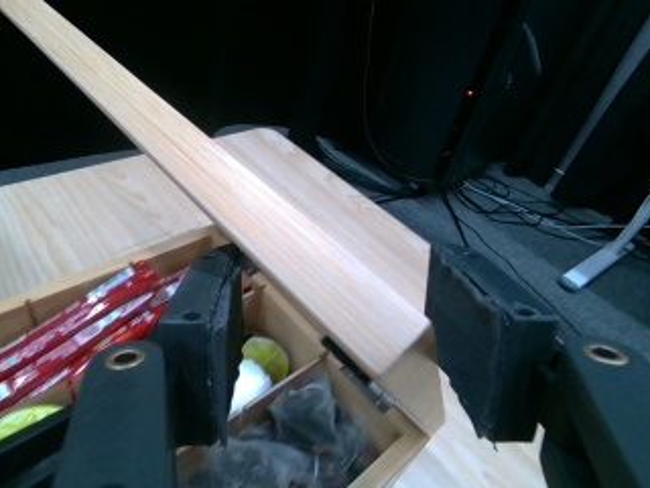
From the look of it, the point at [561, 188] is 1.99 m from the camera.
Depth comparison of the point at [494, 184] and the point at [19, 334]: the farther is the point at [494, 184].
From the viewpoint, the point at [614, 338] is farther than the point at [527, 340] by approximately 1.36 m.
The point at [437, 181] lies at roughly 1.74 m from the camera.
The distance separating the point at [527, 340] and the point at [350, 55] is roughly 1.59 m.
Looking through the camera, the point at [350, 55] is about 1.52 m away.
